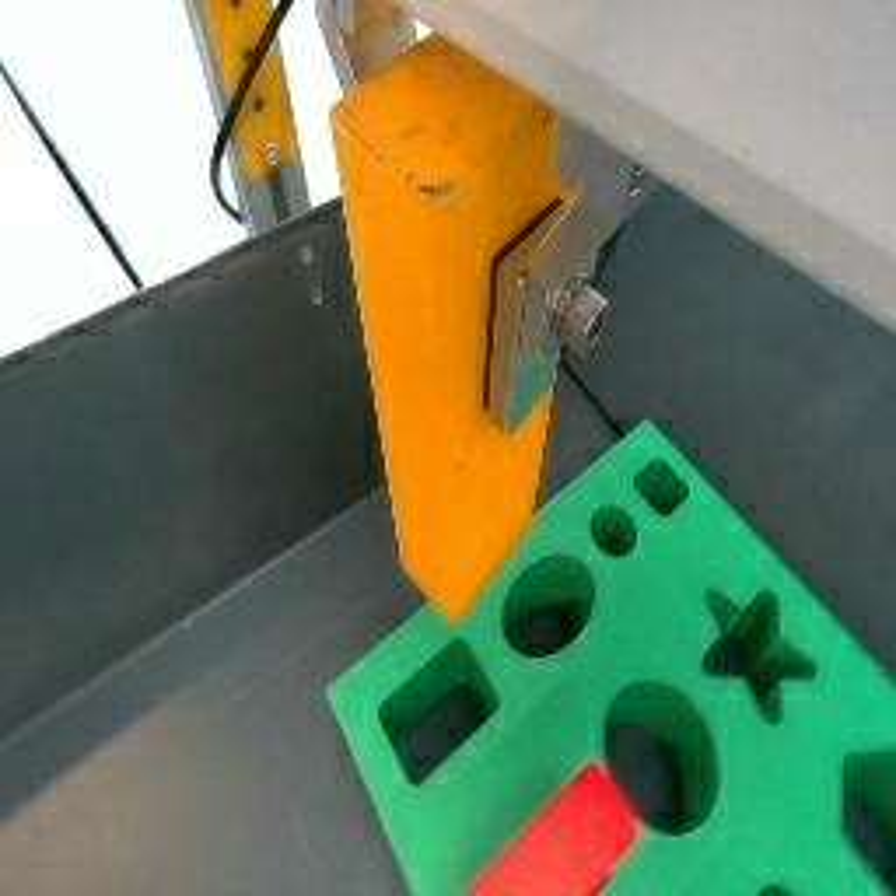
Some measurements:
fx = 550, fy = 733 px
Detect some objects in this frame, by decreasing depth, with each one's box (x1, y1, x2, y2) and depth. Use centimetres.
1. green shape sorter board: [329, 424, 896, 896], 28.8 cm
2. red block: [469, 763, 637, 896], 18.9 cm

